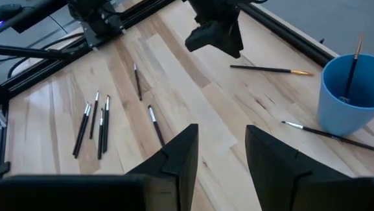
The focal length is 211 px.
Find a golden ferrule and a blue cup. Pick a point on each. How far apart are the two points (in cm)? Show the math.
Golden ferrule: at (295, 72), depth ≈ 43.0 cm
Blue cup: at (359, 99), depth ≈ 32.2 cm
Offset in the image plane ≈ 7.4 cm
Depth offset = 43.0 − 32.2 = 10.8 cm
Distance = √(offset in the image plane² + depth offset²) = √(7.4² + 10.8²) = 13.1 cm
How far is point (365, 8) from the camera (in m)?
1.568
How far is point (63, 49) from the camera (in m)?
0.674
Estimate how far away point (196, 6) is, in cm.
34.3
